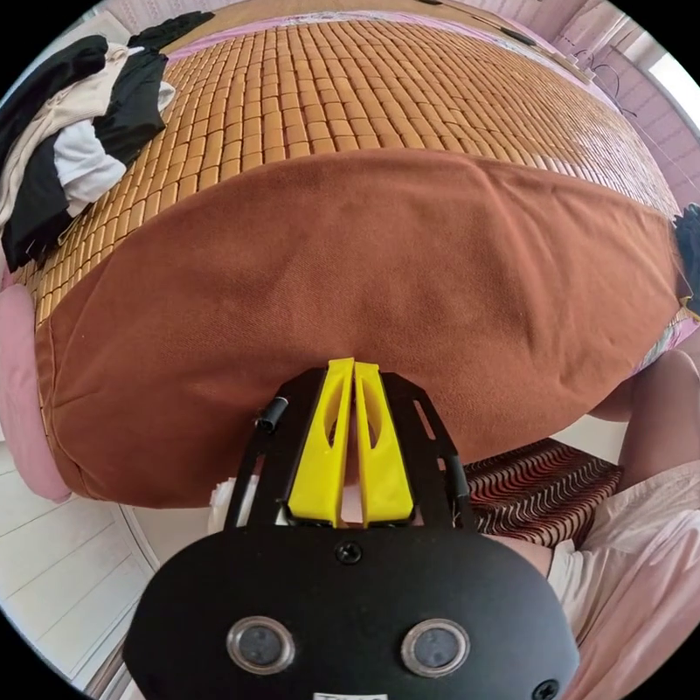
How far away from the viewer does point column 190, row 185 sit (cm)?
20.9 centimeters
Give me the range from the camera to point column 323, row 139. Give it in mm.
215 millimeters
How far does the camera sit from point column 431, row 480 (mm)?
66 millimeters
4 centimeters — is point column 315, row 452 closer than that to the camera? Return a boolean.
false
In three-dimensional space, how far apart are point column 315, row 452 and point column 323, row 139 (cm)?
30.1 centimeters
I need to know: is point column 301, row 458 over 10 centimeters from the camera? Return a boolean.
false
